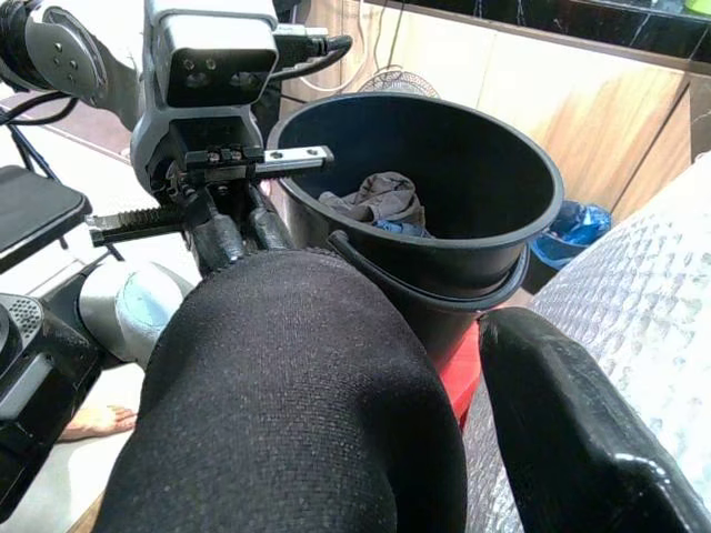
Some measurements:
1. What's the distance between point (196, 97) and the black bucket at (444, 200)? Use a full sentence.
The Euclidean distance from point (196, 97) to the black bucket at (444, 200) measures 46.1 cm.
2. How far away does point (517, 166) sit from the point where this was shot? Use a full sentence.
The camera is separated from point (517, 166) by 48.6 cm.
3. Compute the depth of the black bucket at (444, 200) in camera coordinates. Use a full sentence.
The range from the camera to the black bucket at (444, 200) is 60.2 cm.
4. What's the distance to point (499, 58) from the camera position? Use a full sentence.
Measured from the camera, point (499, 58) is 115.8 cm away.
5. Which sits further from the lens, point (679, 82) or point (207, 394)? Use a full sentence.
Between point (207, 394) and point (679, 82), the more distant from the lens is point (679, 82).
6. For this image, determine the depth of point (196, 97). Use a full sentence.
Point (196, 97) appears at a camera distance of 18.2 cm.
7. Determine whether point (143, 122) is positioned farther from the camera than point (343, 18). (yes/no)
no
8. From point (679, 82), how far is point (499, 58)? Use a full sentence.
The actual distance between point (679, 82) and point (499, 58) is close to 41.3 cm.
